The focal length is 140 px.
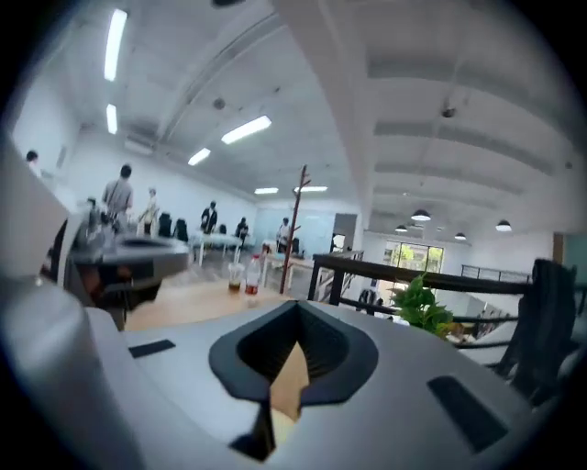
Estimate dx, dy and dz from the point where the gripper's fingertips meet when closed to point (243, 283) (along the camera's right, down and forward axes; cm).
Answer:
(-34.6, 28.0, 77.0)

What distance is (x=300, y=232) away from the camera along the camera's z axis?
662.8 cm

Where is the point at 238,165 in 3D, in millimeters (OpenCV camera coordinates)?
(-2522, -3034, 5545)

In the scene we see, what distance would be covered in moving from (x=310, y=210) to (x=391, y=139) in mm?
4290

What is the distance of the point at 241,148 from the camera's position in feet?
13.886

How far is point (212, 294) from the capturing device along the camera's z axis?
0.635 metres

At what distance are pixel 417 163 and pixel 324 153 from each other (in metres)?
2.950

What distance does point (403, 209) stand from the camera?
18.377ft

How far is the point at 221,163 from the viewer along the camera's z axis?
5.477 metres

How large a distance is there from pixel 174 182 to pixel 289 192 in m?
5.202

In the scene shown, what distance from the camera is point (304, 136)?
3360 mm

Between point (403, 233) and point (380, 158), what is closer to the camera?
point (380, 158)

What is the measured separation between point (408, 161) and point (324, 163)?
2.755 metres

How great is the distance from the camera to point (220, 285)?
754 millimetres

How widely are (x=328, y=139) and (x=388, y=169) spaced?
7.361ft

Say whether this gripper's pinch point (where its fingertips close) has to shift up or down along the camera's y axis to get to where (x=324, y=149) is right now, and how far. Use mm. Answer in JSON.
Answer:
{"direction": "up", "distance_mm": 2630}

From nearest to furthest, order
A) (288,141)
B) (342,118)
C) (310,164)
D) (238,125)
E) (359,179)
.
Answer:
(342,118) < (359,179) < (238,125) < (288,141) < (310,164)

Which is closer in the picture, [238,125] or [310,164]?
[238,125]

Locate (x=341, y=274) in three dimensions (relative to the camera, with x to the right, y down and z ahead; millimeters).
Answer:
(272, 237, 782)

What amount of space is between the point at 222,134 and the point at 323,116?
3075mm

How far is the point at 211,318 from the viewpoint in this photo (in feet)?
1.482

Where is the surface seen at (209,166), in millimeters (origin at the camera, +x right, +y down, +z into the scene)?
(-3897, -3049, 5325)

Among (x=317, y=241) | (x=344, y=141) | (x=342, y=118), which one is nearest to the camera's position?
(x=342, y=118)

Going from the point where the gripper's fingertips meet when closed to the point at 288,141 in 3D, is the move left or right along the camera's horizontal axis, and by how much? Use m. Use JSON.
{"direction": "left", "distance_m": 0.210}

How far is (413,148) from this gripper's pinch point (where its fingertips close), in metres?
4.578

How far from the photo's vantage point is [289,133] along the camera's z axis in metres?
3.318
